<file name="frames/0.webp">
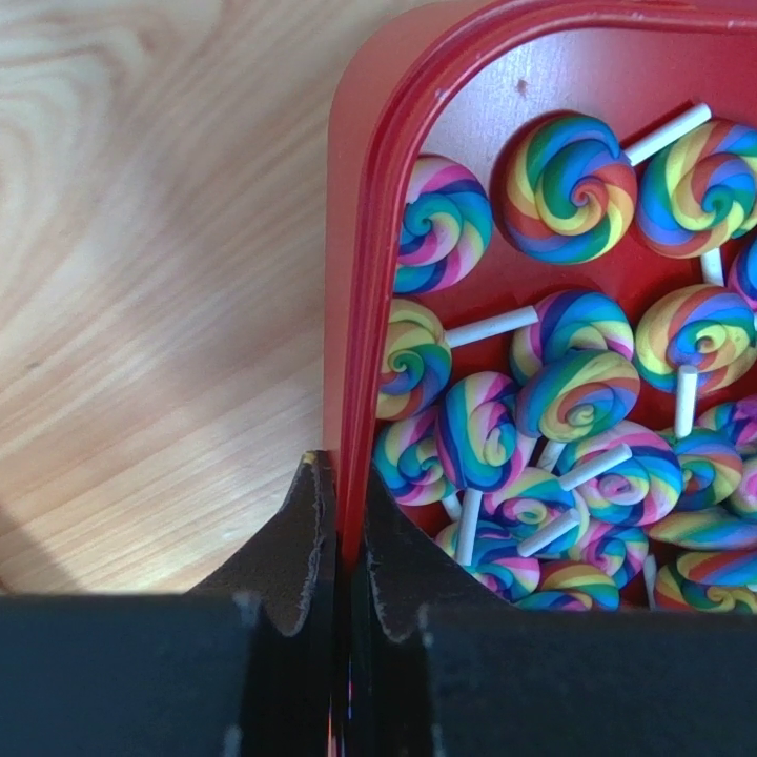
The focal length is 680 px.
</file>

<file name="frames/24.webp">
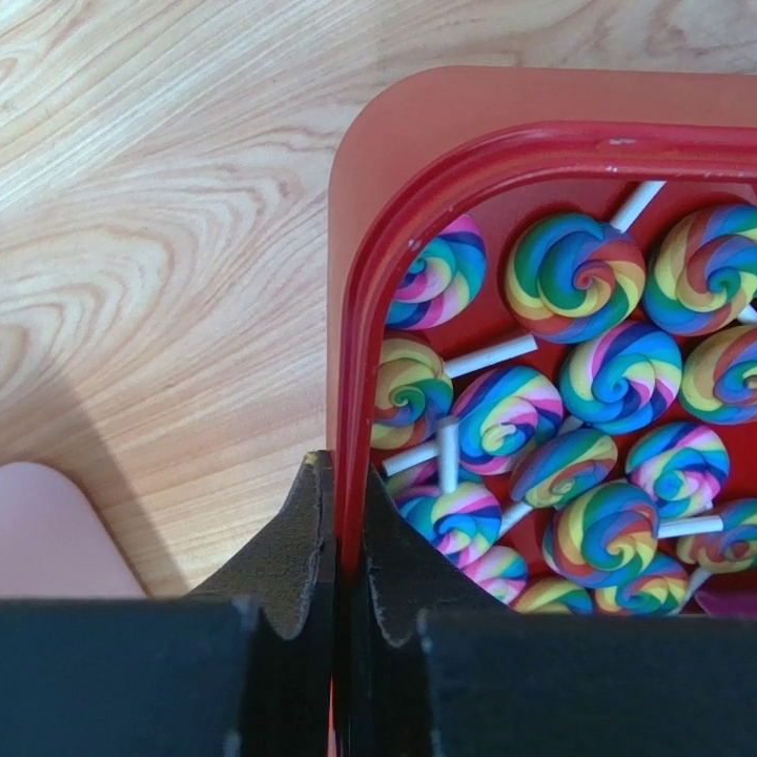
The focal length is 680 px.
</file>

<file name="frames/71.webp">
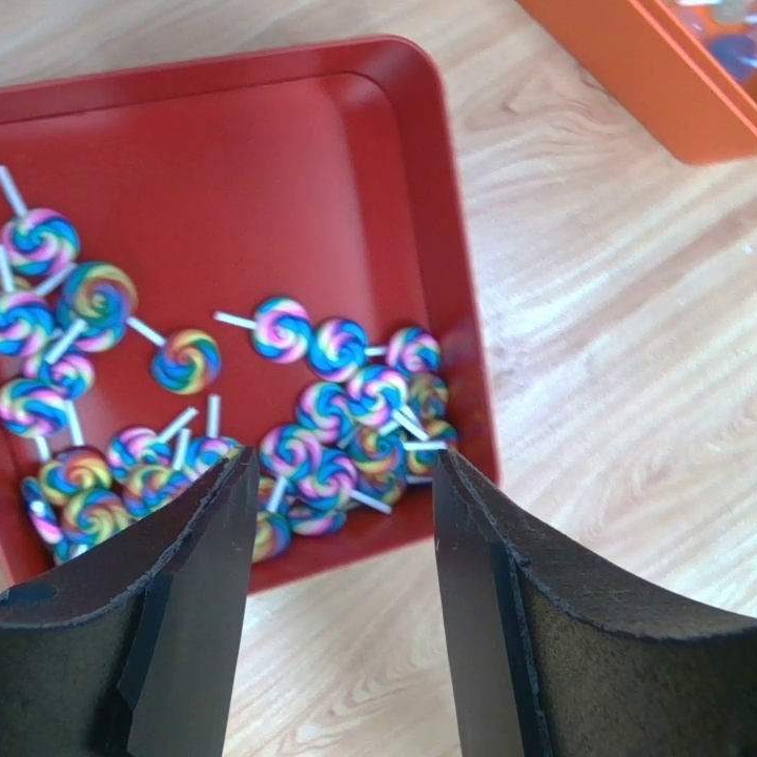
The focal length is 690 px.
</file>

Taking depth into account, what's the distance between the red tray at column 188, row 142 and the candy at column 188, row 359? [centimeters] 8.7
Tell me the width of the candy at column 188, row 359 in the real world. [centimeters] 2.9
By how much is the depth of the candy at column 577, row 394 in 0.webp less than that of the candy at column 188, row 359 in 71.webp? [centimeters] 14.0
